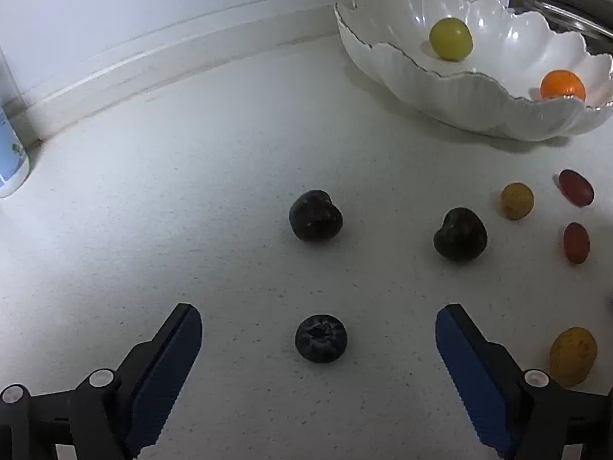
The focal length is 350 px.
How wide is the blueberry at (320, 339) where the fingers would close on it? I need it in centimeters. Best guess: 2.2 cm.
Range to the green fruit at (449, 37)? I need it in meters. Approximately 0.306 m.
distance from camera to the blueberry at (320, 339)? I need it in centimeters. Somewhere near 14.1 cm.
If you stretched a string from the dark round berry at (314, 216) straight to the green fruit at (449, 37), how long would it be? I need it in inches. I get 10.3 in.
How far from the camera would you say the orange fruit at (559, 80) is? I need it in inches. 9.5 in.
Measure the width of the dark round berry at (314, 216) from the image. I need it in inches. My estimate is 1.0 in.
